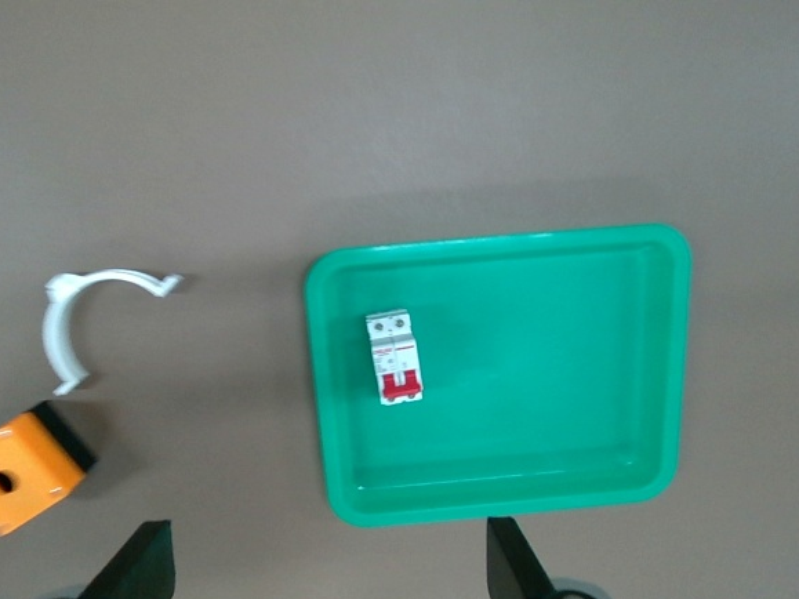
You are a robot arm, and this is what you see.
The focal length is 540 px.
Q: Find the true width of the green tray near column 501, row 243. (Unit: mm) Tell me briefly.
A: The green tray near column 501, row 243: about 337 millimeters.
